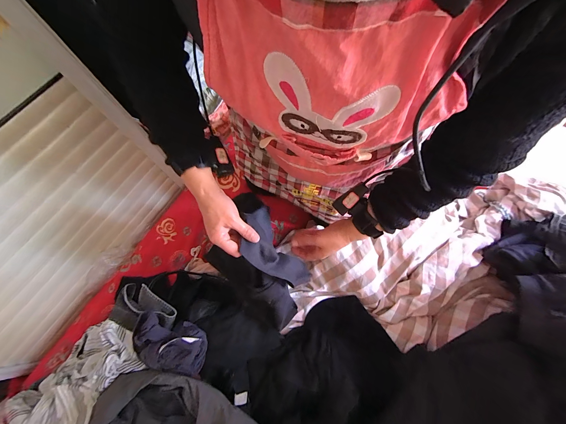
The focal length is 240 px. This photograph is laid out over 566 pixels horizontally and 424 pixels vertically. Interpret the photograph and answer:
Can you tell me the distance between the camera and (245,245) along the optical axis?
1.321ft

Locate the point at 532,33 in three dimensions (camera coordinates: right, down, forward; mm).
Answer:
(154, -111, 147)

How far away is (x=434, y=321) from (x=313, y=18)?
77.7 cm

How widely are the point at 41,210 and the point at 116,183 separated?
0.183 metres

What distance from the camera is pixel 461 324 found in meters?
0.627

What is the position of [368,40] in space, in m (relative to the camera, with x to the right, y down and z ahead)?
(0.056, -0.113, 0.157)

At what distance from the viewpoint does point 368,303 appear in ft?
2.217

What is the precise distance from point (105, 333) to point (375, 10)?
2.695 feet

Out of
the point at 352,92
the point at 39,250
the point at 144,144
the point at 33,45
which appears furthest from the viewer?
the point at 144,144

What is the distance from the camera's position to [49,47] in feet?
1.552

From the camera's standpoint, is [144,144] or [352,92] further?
[144,144]

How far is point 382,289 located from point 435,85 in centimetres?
60.8

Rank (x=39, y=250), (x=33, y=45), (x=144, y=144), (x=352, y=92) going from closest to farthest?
(x=352, y=92) < (x=33, y=45) < (x=39, y=250) < (x=144, y=144)

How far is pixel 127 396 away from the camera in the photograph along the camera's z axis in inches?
20.88

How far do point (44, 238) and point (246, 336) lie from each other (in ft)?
1.883

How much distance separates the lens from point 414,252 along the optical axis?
65.2 cm

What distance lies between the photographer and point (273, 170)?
0.604 metres

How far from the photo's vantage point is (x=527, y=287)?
53.8 centimetres

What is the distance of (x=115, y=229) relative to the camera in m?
0.788

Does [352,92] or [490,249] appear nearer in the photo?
[352,92]

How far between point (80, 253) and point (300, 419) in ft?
2.477

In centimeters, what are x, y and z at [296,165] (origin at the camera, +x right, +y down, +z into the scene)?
(2.6, -8.9, 45.6)

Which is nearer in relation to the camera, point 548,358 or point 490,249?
point 548,358
